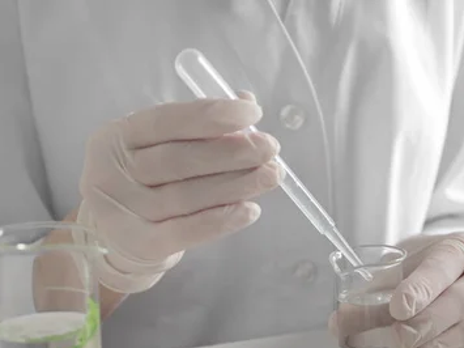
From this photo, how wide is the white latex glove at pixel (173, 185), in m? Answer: The width across the white latex glove at pixel (173, 185) works out to 0.109 m.
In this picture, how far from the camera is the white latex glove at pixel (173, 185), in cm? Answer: Seen from the camera, the white latex glove at pixel (173, 185) lies at a depth of 74.4 cm.
